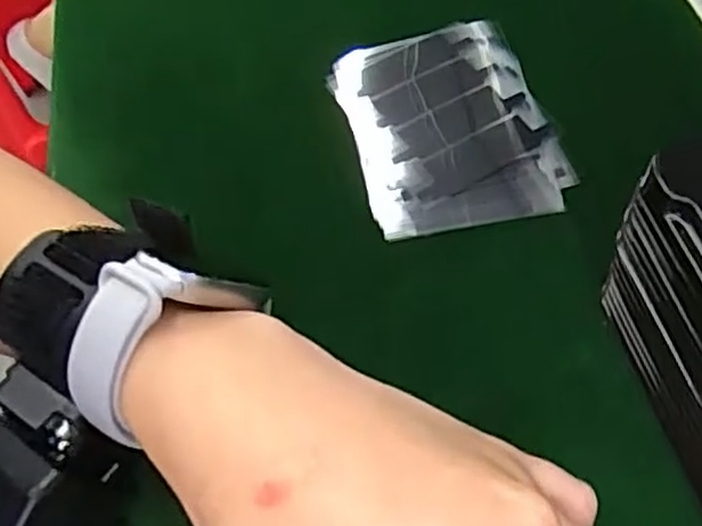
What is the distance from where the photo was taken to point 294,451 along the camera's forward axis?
18.3 cm

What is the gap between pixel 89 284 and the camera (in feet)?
0.716

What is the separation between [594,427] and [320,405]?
108 millimetres

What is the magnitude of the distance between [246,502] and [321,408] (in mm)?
27

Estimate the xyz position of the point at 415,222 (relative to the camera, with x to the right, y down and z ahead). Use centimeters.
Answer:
(2.8, -1.7, 29.0)

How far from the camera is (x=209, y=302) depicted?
21.7cm

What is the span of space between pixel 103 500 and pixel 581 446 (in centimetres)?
15.4

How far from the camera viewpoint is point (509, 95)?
316 mm

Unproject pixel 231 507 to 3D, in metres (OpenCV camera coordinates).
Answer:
(-0.025, 0.055, 0.183)

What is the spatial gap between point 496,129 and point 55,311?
18.1 centimetres

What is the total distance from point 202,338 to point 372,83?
0.169 meters

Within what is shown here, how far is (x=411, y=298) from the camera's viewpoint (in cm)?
27.9

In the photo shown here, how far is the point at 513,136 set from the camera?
0.998ft

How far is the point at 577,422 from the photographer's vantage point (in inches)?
9.75

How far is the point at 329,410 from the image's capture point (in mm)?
191

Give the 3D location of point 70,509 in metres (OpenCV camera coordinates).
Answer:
(-0.082, 0.074, 0.253)

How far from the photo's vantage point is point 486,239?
283mm
